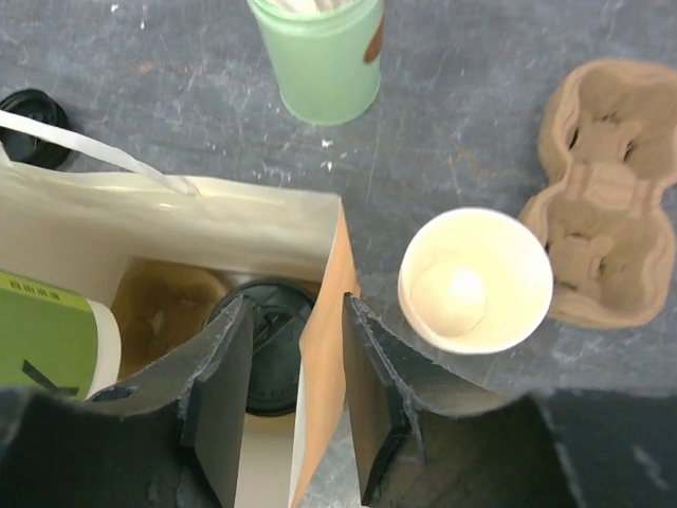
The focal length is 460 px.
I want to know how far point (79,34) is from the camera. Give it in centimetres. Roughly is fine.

52cm.

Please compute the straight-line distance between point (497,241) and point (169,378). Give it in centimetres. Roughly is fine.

Just about 27cm.

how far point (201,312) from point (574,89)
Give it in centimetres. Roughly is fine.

The distance is about 37cm.

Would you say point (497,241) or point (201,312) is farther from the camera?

Point (201,312) is the more distant one.

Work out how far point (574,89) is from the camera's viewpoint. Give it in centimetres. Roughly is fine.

Close to 39cm.

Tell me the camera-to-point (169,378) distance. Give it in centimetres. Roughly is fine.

Depth: 8cm.

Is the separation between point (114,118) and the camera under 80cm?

yes

